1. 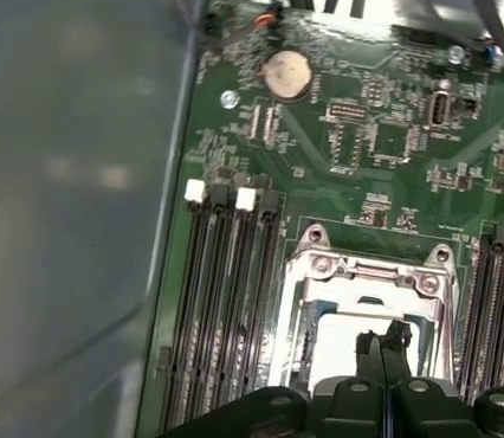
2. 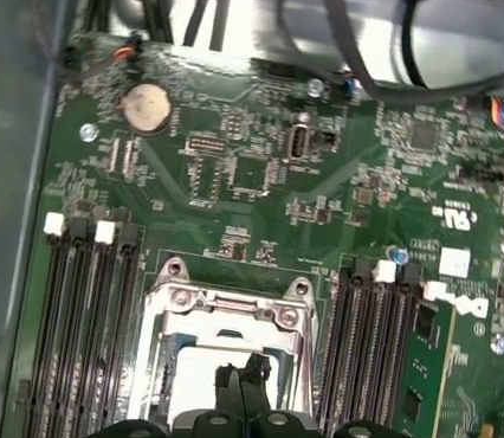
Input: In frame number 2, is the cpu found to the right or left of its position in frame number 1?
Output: left
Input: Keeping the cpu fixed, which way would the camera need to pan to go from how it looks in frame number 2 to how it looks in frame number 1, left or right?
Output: left
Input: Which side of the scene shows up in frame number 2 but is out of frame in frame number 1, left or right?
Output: right
